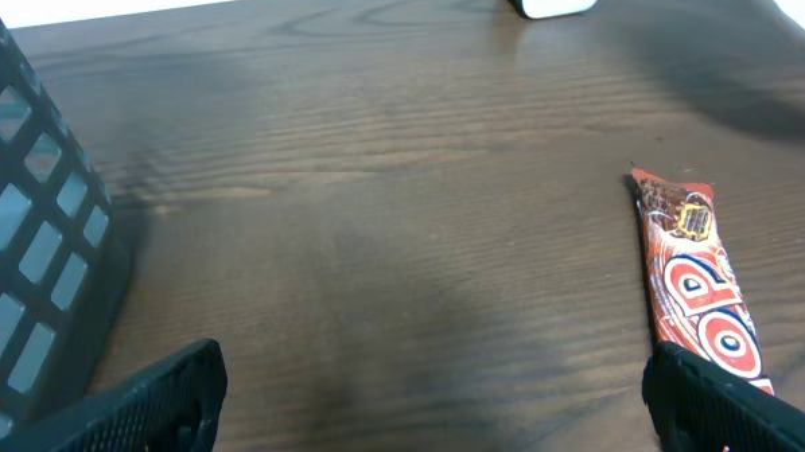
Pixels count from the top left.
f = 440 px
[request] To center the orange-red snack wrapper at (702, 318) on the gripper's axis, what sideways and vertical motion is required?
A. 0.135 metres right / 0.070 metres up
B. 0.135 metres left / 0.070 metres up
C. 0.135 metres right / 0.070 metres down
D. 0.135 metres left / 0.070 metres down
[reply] C
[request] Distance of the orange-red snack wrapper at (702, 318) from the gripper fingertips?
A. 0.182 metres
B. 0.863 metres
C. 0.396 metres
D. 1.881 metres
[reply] A
